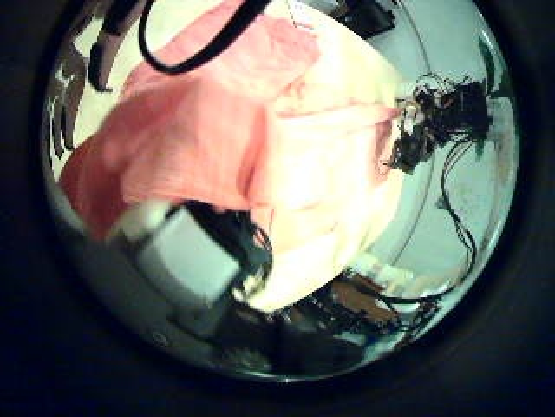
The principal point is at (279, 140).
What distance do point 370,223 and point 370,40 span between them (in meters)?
1.483

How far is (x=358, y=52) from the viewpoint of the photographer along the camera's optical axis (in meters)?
0.247

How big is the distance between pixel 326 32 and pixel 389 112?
23.0 centimetres

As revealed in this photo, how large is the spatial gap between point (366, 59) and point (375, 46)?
1.133m

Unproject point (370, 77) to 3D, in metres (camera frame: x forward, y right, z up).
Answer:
(0.272, 0.232, 0.162)

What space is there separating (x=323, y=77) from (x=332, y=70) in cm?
3.1

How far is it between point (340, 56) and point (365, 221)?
0.453 meters

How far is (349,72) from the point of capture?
229 mm

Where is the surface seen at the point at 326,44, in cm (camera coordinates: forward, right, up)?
(19.9, 8.7, 17.8)

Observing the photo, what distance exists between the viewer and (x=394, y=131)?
1.197 ft

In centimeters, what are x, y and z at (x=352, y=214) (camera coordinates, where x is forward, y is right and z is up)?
(27.3, 18.3, -18.4)

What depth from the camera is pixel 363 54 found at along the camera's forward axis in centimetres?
25.9

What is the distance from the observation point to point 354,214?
27.8cm

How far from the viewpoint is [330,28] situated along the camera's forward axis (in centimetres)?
20.3

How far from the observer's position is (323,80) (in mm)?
197

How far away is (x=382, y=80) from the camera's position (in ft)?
1.019

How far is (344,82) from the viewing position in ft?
0.727
